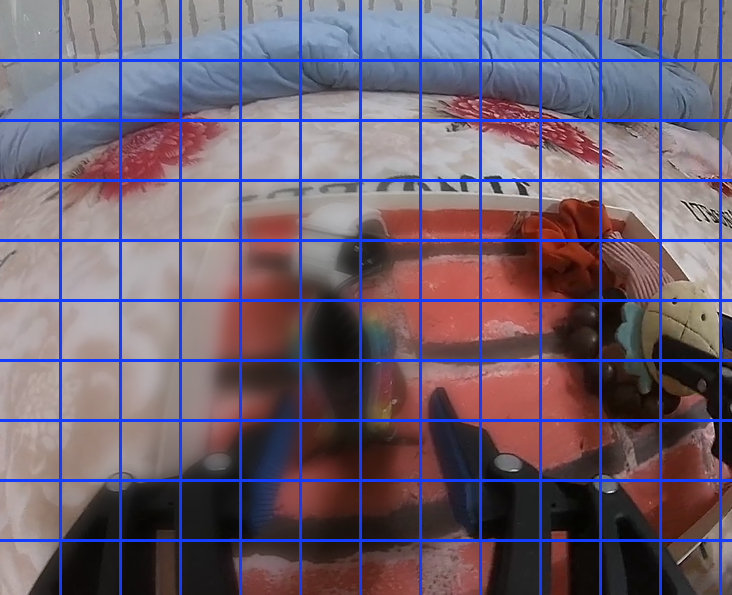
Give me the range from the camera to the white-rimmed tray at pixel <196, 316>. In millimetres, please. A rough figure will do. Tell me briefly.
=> 145 mm, roughly.
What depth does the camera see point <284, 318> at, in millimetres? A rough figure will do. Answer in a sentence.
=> The camera is 180 mm from point <284, 318>.
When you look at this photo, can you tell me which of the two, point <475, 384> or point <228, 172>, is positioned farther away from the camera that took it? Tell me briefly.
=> Farther: point <228, 172>
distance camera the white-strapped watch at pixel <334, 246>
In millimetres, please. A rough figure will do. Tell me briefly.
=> 143 mm.
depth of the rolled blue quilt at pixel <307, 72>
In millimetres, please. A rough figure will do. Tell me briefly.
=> About 474 mm from the camera.
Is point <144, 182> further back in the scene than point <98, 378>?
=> yes
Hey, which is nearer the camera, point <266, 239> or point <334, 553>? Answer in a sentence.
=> Pretty sure it's point <334, 553>.
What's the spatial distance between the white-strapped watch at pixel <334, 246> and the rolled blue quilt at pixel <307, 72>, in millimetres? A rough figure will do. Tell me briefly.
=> About 492 mm apart.
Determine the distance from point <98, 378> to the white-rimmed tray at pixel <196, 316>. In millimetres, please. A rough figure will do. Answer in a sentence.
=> It's about 84 mm.
